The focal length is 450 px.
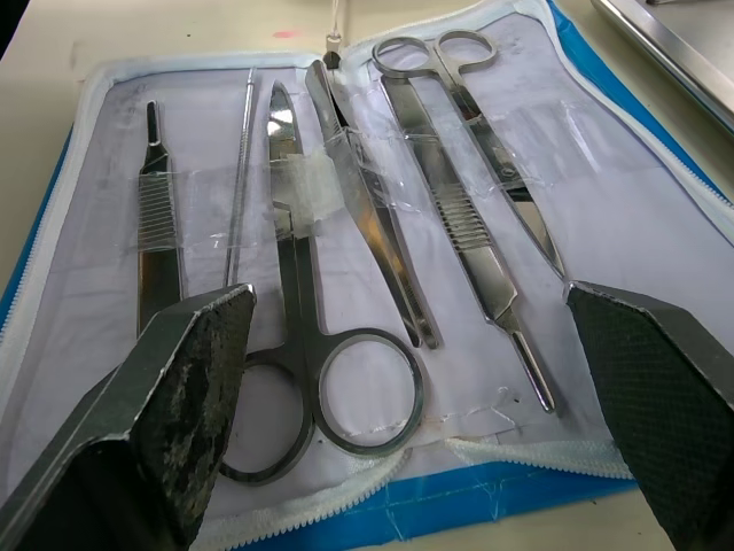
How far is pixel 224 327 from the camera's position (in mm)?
80

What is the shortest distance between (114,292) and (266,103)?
8.1cm

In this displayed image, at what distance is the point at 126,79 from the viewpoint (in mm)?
158

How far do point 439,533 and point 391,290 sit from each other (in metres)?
0.052

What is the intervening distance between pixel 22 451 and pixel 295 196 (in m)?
0.082

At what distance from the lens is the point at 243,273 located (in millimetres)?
113

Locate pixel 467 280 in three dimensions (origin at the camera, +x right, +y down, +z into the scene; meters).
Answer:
(0.024, 0.002, 0.110)

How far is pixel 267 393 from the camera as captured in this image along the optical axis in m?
0.098

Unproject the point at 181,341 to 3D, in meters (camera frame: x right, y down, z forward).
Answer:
(-0.027, 0.010, 0.064)

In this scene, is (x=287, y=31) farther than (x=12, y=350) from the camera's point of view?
Yes

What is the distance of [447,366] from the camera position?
98 millimetres

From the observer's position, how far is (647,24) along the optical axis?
0.535 ft

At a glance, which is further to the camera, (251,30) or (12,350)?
(251,30)

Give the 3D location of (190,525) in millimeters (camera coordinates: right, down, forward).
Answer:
(-26, 38, 66)

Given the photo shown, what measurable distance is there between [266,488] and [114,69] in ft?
0.505

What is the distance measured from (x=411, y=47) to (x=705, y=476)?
0.164 m

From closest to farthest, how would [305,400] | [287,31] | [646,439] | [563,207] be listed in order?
[646,439] → [305,400] → [563,207] → [287,31]

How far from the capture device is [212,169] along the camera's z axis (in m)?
0.134

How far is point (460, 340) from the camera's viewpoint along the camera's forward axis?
0.334 ft

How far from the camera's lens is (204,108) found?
153mm

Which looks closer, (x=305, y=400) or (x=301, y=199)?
(x=305, y=400)

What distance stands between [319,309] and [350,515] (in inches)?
1.78

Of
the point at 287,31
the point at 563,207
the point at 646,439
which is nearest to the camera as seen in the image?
the point at 646,439
